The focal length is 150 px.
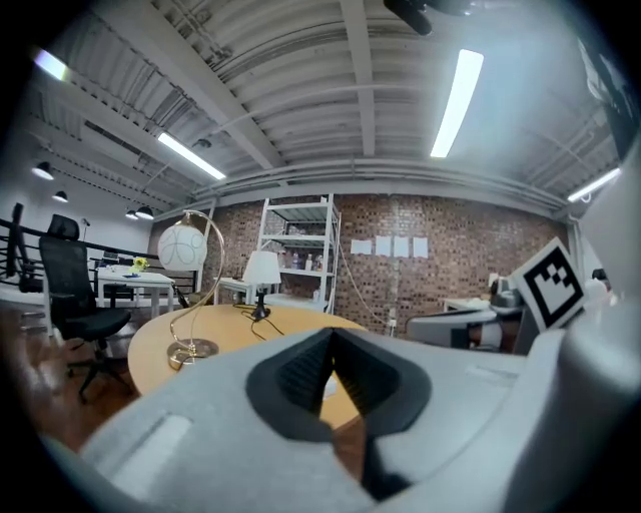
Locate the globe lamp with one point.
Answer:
(182, 247)

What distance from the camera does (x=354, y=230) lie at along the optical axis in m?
2.132

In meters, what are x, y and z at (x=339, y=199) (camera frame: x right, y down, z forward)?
(0.212, -0.847, 2.249)

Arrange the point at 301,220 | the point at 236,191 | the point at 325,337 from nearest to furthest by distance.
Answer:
the point at 325,337
the point at 301,220
the point at 236,191

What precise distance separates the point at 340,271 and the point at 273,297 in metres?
0.979

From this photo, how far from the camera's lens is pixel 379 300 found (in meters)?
1.935

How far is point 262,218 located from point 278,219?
0.635m

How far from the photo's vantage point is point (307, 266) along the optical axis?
67.39 inches

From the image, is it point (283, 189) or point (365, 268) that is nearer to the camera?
point (365, 268)

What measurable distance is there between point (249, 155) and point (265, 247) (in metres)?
1.594

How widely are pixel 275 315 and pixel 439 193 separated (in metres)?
2.640

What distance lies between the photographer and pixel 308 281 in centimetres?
218.1

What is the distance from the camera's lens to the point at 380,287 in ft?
6.408

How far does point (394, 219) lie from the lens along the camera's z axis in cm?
201.8

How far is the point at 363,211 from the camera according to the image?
2.137 m

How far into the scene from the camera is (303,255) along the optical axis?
2231mm

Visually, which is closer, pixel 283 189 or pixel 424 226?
pixel 424 226

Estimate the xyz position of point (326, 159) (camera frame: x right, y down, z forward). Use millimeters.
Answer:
(9, -1518, 2178)
